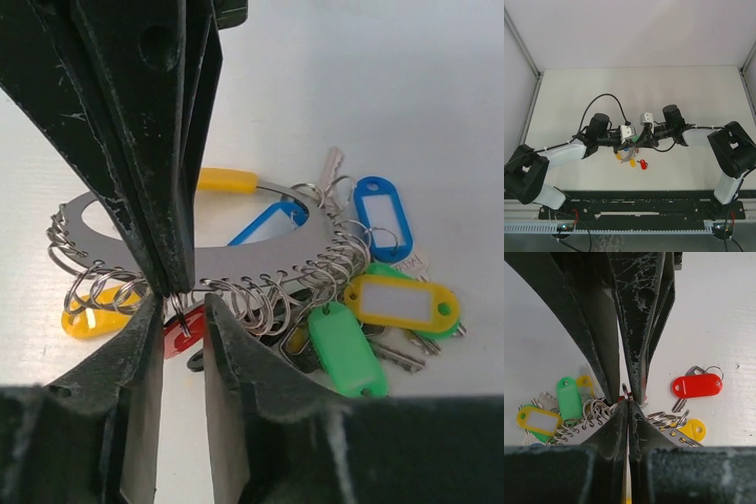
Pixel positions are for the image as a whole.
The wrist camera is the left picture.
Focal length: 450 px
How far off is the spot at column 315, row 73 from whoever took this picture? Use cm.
Maybe 27.9 cm.
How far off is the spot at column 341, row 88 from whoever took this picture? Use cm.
Maybe 27.4 cm.
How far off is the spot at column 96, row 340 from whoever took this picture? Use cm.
Maybe 21.4 cm.
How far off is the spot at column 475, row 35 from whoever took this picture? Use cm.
Maybe 28.9 cm.
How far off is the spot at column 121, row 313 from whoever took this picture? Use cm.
Maybe 20.4 cm.
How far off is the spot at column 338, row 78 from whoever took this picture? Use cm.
Maybe 27.7 cm.
